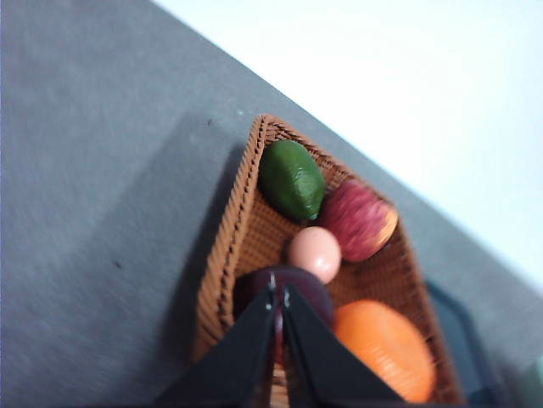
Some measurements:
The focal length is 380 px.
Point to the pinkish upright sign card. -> pinkish upright sign card not found
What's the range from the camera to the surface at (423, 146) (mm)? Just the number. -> 762
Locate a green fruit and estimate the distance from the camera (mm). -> (291, 178), 357 mm
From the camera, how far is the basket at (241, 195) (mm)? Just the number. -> 256
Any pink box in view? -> no
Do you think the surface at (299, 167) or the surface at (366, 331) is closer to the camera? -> surface at (366, 331)
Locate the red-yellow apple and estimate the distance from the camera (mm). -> (361, 219), 353 mm
